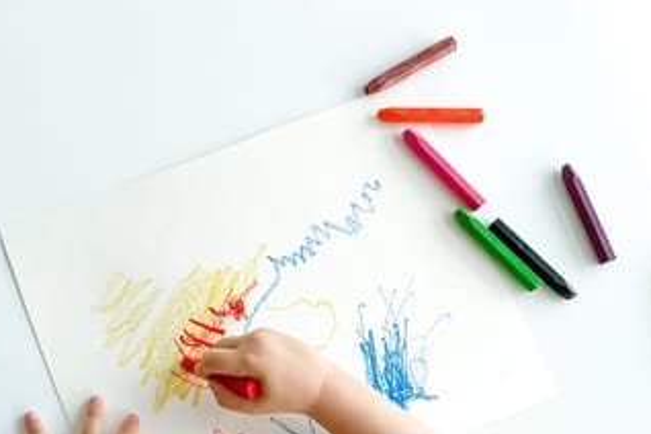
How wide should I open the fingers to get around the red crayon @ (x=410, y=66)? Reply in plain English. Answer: About 8 millimeters, judging by the image.
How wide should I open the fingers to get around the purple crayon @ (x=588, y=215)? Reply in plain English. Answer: About 9 millimeters, judging by the image.
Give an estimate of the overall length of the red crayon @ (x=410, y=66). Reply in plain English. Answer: 63 millimeters.
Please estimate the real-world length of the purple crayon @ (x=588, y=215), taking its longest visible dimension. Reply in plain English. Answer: around 65 millimeters
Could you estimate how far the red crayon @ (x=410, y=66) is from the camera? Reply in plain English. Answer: About 804 millimeters.
